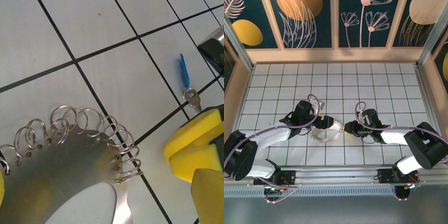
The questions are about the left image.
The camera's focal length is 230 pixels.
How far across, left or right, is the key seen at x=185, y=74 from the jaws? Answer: Right: 0.114 metres.
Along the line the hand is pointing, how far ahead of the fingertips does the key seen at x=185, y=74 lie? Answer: Around 0.203 metres.
